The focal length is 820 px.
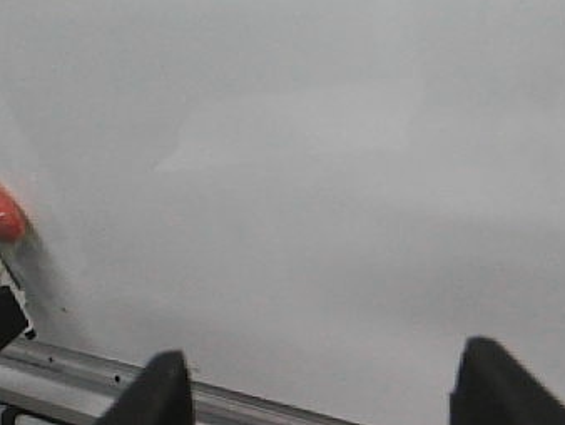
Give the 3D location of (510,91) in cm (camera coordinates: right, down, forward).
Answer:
(5.7, -3.0, 19.9)

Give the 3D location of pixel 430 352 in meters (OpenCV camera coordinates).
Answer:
(0.052, 0.049, 0.287)

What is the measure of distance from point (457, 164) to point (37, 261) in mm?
230

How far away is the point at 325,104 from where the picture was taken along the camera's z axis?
0.23 meters

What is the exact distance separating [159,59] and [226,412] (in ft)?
0.65

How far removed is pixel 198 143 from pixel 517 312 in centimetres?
11.5

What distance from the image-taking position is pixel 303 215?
26.9cm

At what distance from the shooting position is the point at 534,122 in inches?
7.95

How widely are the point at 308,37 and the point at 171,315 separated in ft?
0.58

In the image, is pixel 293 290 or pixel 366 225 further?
pixel 293 290

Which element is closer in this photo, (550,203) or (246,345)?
(550,203)

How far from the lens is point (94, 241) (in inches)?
13.65

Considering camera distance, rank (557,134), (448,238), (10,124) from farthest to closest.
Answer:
(10,124)
(448,238)
(557,134)

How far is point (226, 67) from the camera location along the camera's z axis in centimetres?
24.2

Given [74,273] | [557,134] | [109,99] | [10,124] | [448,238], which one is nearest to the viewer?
[557,134]

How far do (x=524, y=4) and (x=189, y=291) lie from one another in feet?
0.65

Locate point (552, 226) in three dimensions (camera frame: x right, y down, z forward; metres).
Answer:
(0.074, 0.004, 0.221)

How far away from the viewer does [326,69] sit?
0.733 ft

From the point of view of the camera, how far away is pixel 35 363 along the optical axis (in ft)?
1.53

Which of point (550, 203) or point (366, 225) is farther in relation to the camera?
point (366, 225)

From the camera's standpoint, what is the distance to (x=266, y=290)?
1.015 ft

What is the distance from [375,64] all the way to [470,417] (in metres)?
0.13

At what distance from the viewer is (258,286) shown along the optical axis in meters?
0.31
